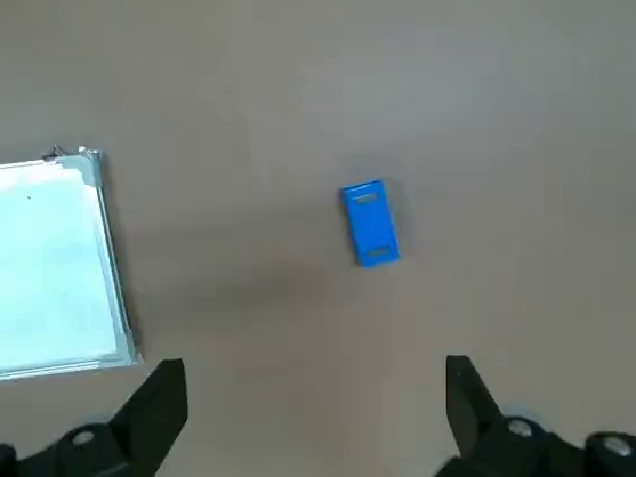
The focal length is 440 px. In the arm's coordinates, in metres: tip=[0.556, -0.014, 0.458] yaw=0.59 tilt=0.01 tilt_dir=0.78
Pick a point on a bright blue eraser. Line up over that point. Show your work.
Bright blue eraser: pixel (369, 223)
Where the gripper would land: (334, 208)
Error right in the image ≈ 0.045 m
Error up in the image ≈ -0.017 m
Image right, in the arm's axes = (cos(yaw), sin(yaw)) = (cos(0.59), sin(0.59)) = (0.831, 0.556)
Image up, in the arm's axes = (-sin(yaw), cos(yaw)) = (-0.556, 0.831)
Move = error right · image right + error up · image up = 0.045 · (0.831, 0.556) + (-0.017) · (-0.556, 0.831) = (0.047, 0.011) m
Target = tip + move = (0.556, -0.014) + (0.047, 0.011) = (0.603, -0.003) m
Length of the move = √(0.047² + 0.011²) = 0.048 m
Lined up before the move (within 0.02 m)? 0.048 ≥ 0.02, so no
